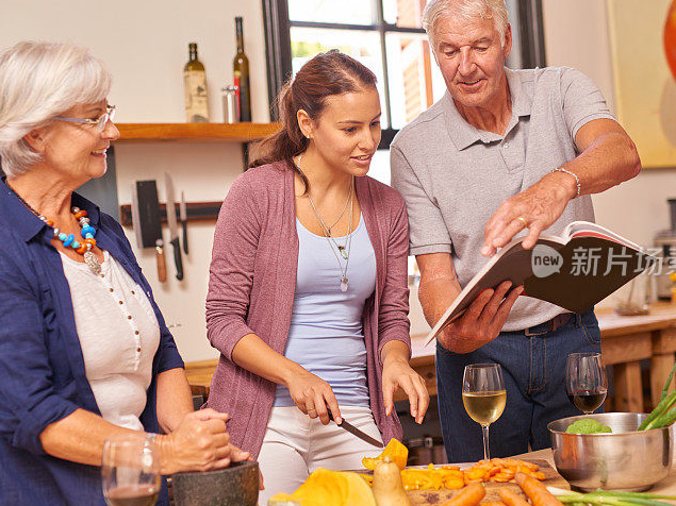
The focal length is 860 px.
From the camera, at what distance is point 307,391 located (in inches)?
62.2

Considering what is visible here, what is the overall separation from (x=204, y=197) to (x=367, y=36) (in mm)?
1073

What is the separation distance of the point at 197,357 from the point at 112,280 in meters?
1.57

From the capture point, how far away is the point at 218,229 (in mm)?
1825

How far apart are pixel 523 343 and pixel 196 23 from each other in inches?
69.4

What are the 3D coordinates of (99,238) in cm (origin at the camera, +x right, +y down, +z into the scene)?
(-43, -3, 155)

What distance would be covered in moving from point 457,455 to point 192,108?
1.53 metres

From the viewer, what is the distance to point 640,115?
4.05 meters

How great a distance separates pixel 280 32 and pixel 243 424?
1873 millimetres

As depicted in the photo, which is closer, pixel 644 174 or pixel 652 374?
pixel 652 374

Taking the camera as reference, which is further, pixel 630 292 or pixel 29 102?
pixel 630 292

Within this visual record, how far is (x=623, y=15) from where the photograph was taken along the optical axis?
13.2ft

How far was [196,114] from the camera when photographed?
2954 mm

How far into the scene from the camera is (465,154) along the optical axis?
6.61ft

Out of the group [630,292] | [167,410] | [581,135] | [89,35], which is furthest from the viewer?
[630,292]

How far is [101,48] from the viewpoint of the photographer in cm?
291

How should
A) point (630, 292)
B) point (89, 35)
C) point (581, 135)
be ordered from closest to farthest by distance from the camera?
point (581, 135), point (89, 35), point (630, 292)

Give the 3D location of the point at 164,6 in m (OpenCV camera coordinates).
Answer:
(-0.60, -0.86, 3.01)

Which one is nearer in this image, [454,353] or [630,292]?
[454,353]

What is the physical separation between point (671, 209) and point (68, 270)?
11.0ft

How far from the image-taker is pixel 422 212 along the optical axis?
2.00 metres

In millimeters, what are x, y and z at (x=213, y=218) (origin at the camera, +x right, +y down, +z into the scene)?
(-442, -123, 3071)

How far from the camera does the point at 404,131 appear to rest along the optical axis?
2135 mm
